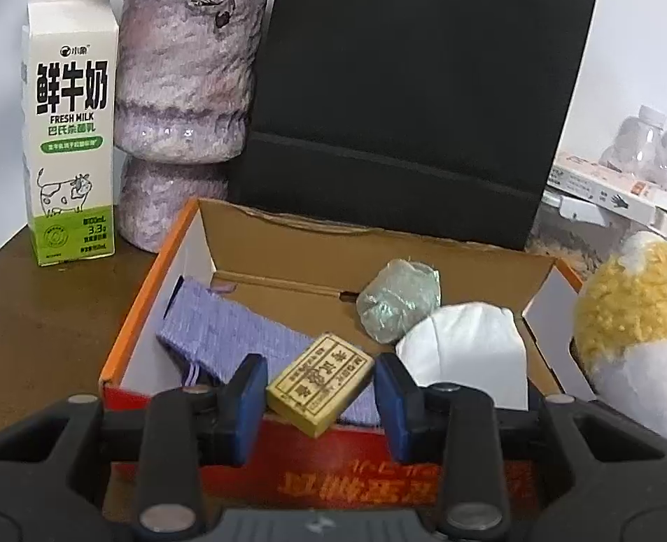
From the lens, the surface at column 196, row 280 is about 13.8 inches away.
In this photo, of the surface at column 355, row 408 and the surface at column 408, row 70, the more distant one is the surface at column 408, row 70.
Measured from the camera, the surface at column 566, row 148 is 20.6 inches away.
